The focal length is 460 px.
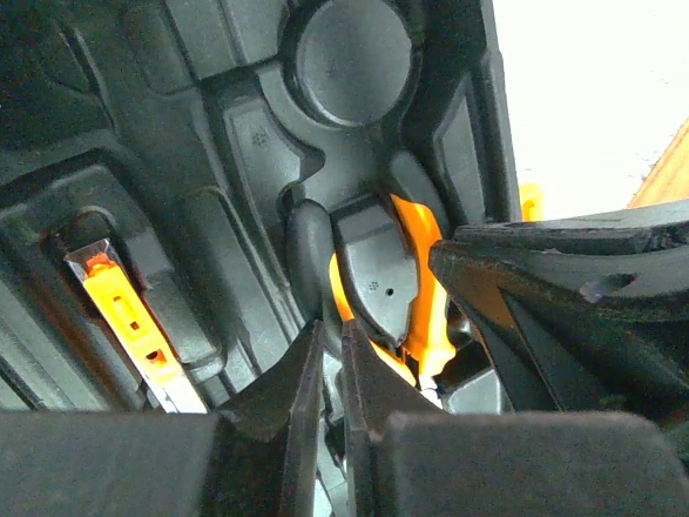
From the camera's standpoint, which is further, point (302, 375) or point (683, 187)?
point (683, 187)

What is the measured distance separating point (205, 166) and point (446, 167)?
0.072 m

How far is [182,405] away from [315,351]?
2.13 inches

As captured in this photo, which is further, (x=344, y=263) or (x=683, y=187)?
(x=683, y=187)

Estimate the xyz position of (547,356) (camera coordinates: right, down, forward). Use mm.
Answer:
(50, 24, 110)

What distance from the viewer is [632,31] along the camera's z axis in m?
0.188

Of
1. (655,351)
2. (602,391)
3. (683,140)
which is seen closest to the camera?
(655,351)

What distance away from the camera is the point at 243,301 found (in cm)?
15.3

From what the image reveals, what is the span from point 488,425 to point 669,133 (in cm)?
25.1

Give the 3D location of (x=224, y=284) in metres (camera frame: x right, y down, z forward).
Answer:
(-0.039, 0.009, 0.146)

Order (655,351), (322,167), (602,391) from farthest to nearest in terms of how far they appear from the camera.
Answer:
1. (322,167)
2. (602,391)
3. (655,351)

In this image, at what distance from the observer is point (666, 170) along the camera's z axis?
228 millimetres

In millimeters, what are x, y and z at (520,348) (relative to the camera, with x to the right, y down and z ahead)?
(49, 25, 126)

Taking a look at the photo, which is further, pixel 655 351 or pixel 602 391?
pixel 602 391

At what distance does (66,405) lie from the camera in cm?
11.5

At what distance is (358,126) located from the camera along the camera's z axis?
0.135 meters

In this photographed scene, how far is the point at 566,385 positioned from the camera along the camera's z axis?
10.7 cm

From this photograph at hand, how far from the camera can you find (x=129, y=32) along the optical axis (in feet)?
0.362

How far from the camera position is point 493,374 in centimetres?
18.9

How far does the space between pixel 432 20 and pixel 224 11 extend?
6.1cm

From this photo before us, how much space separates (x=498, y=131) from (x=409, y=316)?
0.071 m

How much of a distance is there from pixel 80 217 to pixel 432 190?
0.328 ft

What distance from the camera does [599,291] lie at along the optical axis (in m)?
0.086
